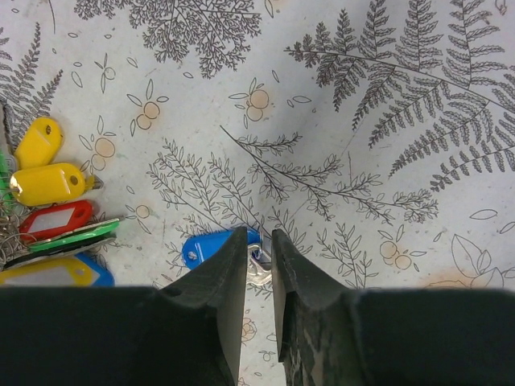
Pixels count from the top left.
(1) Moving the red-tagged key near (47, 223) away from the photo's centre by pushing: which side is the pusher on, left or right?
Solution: right
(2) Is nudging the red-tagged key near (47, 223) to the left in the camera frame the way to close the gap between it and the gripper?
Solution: no
